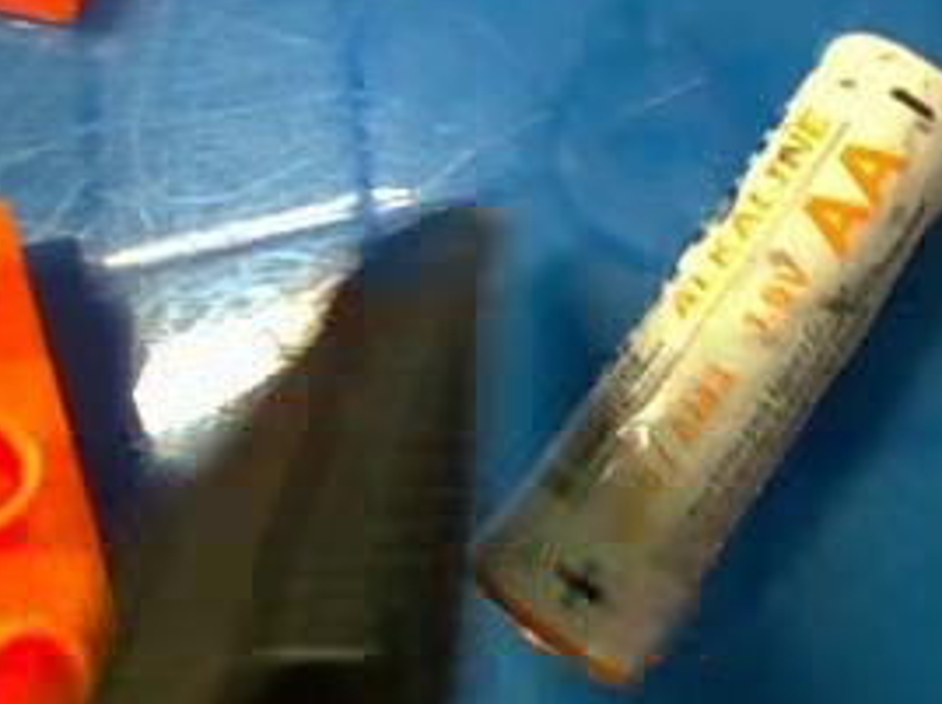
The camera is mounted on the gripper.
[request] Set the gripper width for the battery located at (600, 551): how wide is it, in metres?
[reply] 0.013 metres
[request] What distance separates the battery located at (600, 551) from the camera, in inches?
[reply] 3.8 inches
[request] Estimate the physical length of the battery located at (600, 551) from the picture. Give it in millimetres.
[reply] 50 millimetres
